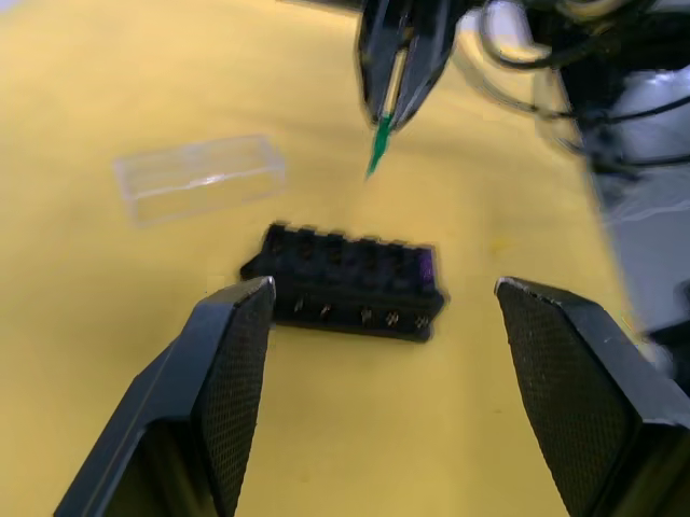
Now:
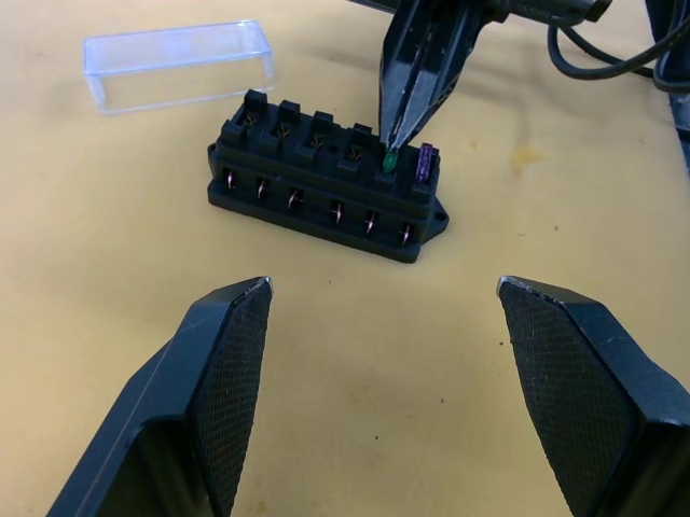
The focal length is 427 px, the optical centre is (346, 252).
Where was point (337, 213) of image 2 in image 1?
[363, 316]
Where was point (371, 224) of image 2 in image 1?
[392, 320]
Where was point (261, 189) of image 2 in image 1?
[299, 304]
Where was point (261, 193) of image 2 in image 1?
[299, 307]
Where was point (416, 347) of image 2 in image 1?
[446, 416]
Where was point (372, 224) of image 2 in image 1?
[392, 320]
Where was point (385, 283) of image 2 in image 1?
[408, 364]
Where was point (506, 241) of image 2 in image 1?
[491, 312]
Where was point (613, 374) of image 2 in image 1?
on the gripper
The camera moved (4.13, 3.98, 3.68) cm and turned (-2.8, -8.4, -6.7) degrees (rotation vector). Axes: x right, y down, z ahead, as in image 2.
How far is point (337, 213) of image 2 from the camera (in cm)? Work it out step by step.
Match in image 1: (363, 316)
Lens distortion: small
Corrected for the turn = (363, 316) rotated by (2.8, 8.4, 6.7) degrees = (420, 301)
Shift in y = 301 - 213 = 88 px
Pixels from centre = 301 - 252 = 49 px
Depth = (focal length * move down - pixels from centre * move ahead) / shift = (427 * 3.98 - 49 * 3.68) / 88 = (1699.46 - 180.32) / 88 = 1519.14 / 88 = 17.3 cm
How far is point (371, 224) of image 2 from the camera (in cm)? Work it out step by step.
Match in image 1: (392, 320)
Lens distortion: small
Corrected for the turn = (392, 320) rotated by (2.8, 8.4, 6.7) degrees = (449, 309)
Shift in y = 309 - 224 = 85 px
Pixels from centre = 309 - 252 = 57 px
Depth = (focal length * move down - pixels from centre * move ahead) / shift = (427 * 3.98 - 57 * 3.68) / 85 = (1699.46 - 209.76) / 85 = 1489.7 / 85 = 17.5 cm
